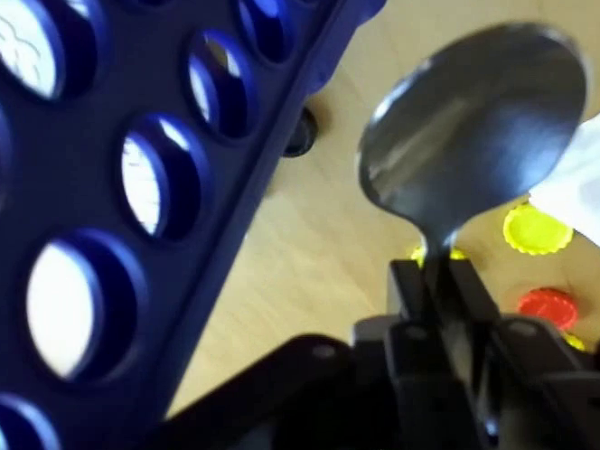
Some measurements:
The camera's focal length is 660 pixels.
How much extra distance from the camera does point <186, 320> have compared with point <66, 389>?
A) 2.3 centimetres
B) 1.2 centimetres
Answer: A) 2.3 centimetres
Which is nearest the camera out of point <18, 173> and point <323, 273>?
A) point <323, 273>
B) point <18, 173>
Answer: B) point <18, 173>
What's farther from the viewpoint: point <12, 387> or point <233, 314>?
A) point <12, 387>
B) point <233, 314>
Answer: B) point <233, 314>
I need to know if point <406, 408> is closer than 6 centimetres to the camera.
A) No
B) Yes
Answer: A) No
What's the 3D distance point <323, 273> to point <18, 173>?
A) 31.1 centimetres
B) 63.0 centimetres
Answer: A) 31.1 centimetres
